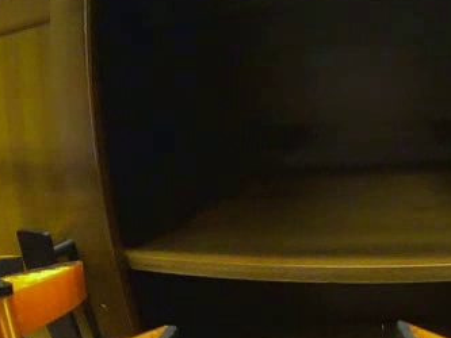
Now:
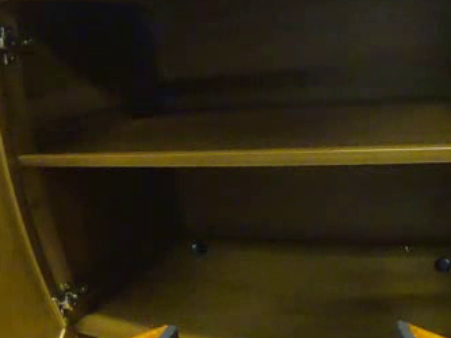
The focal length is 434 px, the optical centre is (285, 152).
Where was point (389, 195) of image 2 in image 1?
hidden
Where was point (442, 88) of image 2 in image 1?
[432, 151]
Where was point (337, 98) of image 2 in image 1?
[309, 161]
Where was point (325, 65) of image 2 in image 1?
[295, 122]
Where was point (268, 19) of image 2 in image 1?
[231, 67]
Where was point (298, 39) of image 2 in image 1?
[265, 91]
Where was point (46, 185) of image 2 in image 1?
out of view
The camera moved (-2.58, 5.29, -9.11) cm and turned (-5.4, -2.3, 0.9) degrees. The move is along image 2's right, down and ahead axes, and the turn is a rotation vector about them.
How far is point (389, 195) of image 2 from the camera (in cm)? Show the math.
In image 1: hidden, so can't triangulate
Depth ≈ 69.0 cm
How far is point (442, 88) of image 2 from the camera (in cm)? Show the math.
In image 1: (432, 151)
Lens distortion: too large to triangulate
Depth ≈ 59.4 cm
